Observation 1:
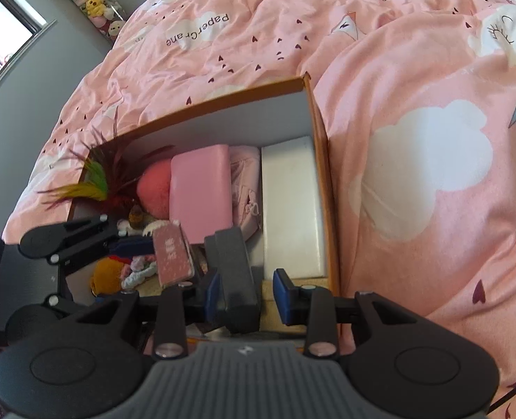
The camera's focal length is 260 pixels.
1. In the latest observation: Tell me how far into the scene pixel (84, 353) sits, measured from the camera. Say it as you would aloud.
Five centimetres.
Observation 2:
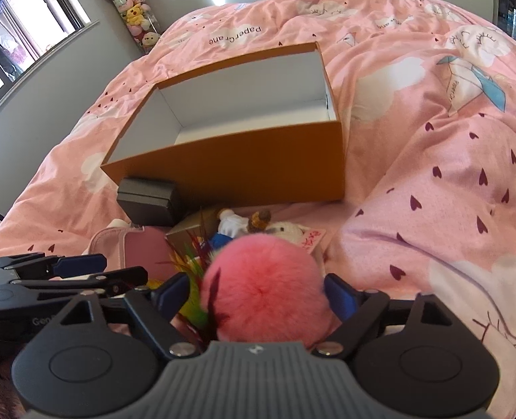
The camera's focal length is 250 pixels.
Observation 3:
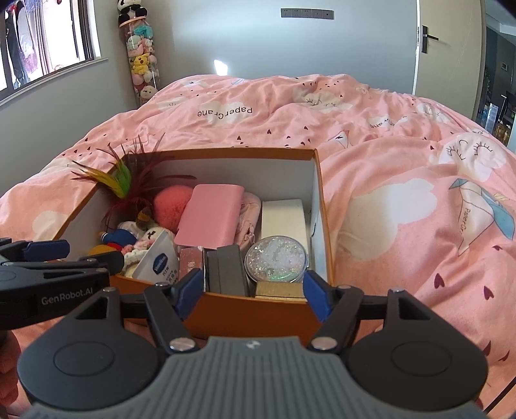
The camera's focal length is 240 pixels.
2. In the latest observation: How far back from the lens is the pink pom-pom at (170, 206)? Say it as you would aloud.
Thirty-two centimetres.
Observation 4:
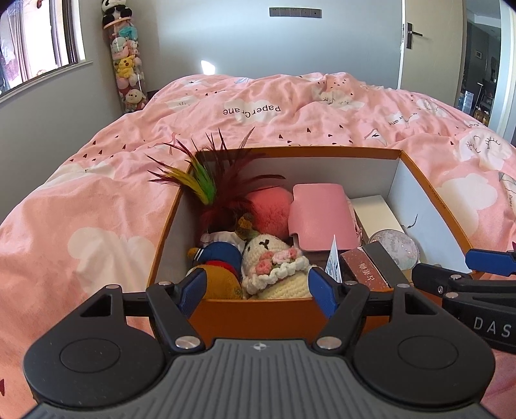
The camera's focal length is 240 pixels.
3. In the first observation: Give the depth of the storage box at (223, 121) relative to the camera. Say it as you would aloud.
Twenty-seven centimetres.
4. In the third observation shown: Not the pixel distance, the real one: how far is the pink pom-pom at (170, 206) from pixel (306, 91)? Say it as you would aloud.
Seventy-two centimetres.
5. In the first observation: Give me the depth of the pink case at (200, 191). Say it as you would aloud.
Twenty-six centimetres.
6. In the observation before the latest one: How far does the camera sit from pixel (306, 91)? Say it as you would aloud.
Seventy-nine centimetres.
